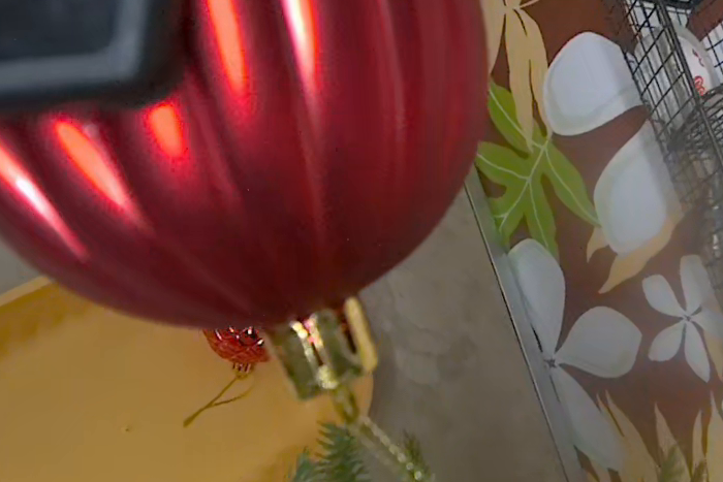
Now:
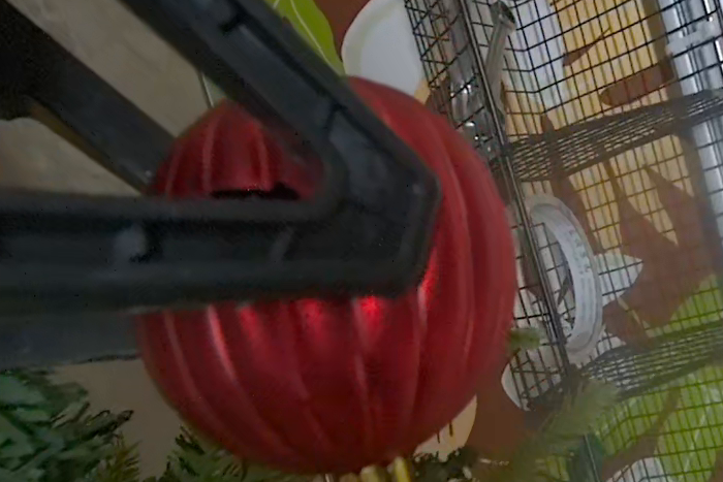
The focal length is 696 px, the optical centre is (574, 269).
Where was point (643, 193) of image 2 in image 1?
out of view
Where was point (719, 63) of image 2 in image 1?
out of view
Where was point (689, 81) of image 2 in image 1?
out of view
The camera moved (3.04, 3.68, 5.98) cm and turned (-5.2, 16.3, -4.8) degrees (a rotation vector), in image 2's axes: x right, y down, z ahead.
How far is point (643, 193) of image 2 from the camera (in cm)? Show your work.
Same point in image 1: out of view, so can't triangulate
Depth ≈ 46.0 cm
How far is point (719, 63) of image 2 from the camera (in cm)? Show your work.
Same point in image 1: out of view, so can't triangulate
Depth ≈ 39.3 cm
